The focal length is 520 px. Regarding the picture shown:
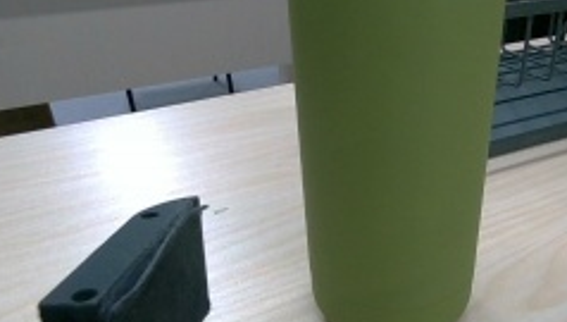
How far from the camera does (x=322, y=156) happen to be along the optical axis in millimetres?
181

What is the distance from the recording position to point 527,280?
23.7 centimetres

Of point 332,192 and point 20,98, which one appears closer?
point 332,192

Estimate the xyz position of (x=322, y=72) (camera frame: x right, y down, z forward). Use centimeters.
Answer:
(1.3, -2.8, 16.6)

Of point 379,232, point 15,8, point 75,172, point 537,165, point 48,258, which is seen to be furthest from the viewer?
point 15,8

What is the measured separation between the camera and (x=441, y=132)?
0.164m

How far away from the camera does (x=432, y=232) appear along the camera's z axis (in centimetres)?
18.0

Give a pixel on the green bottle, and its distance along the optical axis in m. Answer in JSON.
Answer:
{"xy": [396, 118], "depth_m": 0.162}

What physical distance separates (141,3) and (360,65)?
1.462 metres

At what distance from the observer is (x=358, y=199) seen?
179 millimetres

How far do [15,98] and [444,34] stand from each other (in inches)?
61.31

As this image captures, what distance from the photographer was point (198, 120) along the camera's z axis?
470mm

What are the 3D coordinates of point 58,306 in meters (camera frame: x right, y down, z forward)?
(-0.028, 0.018, 0.068)

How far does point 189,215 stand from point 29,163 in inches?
14.26

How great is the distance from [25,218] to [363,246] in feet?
0.784

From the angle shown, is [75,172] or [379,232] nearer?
[379,232]

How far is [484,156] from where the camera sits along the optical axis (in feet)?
0.595

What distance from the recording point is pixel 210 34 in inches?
63.27
